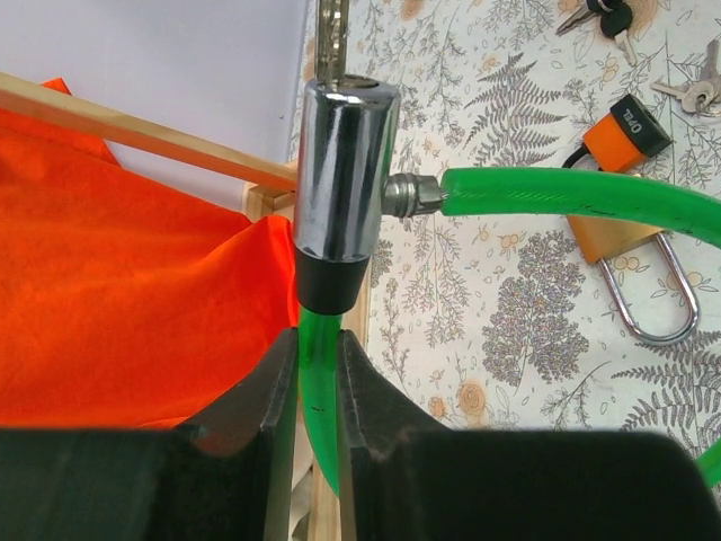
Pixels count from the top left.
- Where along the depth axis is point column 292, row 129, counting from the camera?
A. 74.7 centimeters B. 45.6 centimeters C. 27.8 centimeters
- A
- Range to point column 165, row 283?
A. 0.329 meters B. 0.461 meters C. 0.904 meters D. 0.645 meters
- B
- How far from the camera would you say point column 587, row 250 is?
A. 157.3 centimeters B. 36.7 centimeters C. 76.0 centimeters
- B
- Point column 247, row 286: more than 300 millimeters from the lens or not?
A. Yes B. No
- A
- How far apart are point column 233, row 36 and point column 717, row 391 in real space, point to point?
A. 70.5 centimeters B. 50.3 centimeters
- A
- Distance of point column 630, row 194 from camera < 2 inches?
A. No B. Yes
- A
